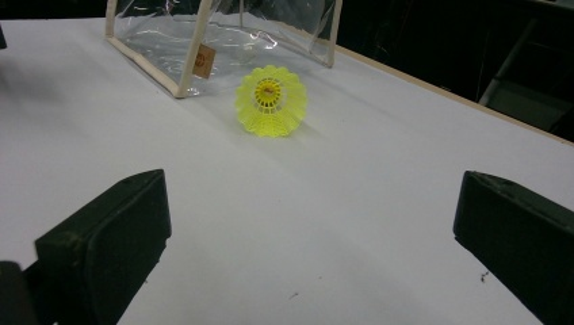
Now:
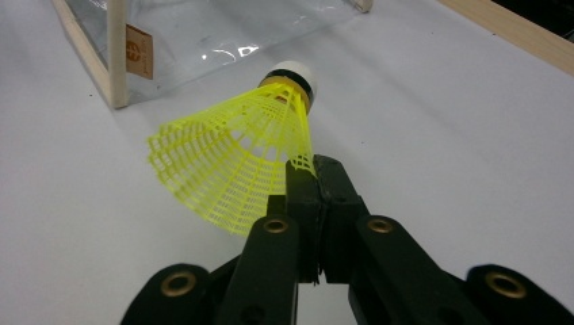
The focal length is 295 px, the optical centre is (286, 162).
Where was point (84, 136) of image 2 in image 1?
[159, 109]
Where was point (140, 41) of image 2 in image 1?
[207, 53]
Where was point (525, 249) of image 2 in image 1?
[446, 166]
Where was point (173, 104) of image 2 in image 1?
[217, 99]
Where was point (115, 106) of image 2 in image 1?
[178, 96]
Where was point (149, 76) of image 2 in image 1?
[206, 77]
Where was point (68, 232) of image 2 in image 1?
[162, 151]
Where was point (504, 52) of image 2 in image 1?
[416, 89]
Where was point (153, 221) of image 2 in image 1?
[219, 148]
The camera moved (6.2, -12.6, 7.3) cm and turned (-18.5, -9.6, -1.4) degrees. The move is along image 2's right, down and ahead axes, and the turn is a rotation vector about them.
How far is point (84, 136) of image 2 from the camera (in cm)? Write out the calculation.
Match in image 1: (159, 109)
Lens distortion: small
Without the rotation = (159, 109) rotated by (18.5, 9.6, 1.4) degrees = (206, 4)
Parallax in y = 4 - 136 = -132 px
Pixels from centre = 4 - 162 = -158 px
Depth = (focal length · move down - pixels from centre · move ahead) / parallax = (295 · (-12.6) - (-158) · 7.3) / (-132) = (-3717 - (-1153.4)) / (-132) = -2563.6 / (-132) = 19.4 cm
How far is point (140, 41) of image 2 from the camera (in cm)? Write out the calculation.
Match in image 1: (207, 53)
Lens distortion: small
Without the rotation = (207, 53) rotated by (18.5, 9.6, 1.4) degrees = (253, -70)
Parallax in x = 253 - 140 = 113 px
Pixels from centre = 253 - 286 = -33 px
Depth = (focal length · move right - pixels from centre · move ahead) / parallax = (295 · 6.2 - (-33) · 7.3) / 113 = (1829 - (-240.9)) / 113 = 2069.9 / 113 = 18.3 cm
